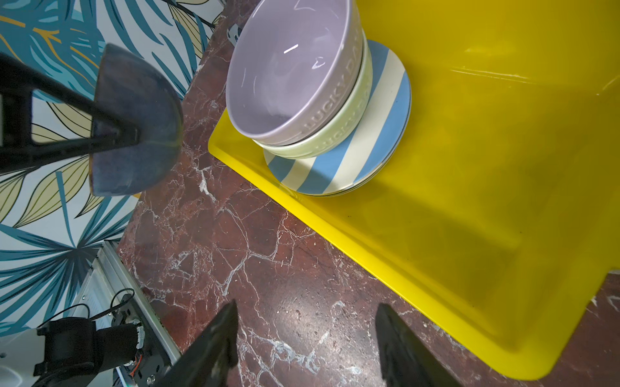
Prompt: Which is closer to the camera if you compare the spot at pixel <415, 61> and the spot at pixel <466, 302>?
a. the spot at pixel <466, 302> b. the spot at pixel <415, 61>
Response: a

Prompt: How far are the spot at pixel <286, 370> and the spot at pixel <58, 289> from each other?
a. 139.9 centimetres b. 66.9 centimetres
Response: b

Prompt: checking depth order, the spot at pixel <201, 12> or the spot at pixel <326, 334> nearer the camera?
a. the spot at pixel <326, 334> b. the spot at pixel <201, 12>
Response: a

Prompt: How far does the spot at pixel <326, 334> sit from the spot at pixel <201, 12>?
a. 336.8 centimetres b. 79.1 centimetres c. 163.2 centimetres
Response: b

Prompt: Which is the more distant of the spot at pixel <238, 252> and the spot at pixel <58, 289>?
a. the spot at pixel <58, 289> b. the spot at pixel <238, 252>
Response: a

